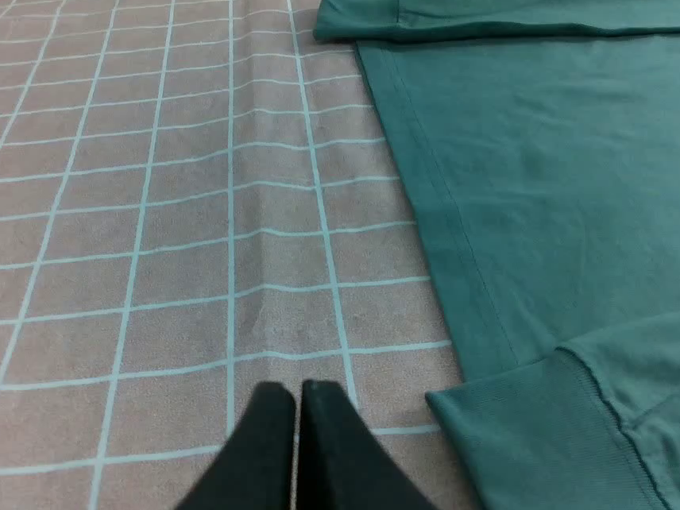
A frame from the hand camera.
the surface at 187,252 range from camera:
0.347 m
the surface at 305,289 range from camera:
0.323 m
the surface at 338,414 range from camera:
0.102 m
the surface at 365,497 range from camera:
0.080 m
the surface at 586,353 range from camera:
0.289 m
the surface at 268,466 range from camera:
0.087 m
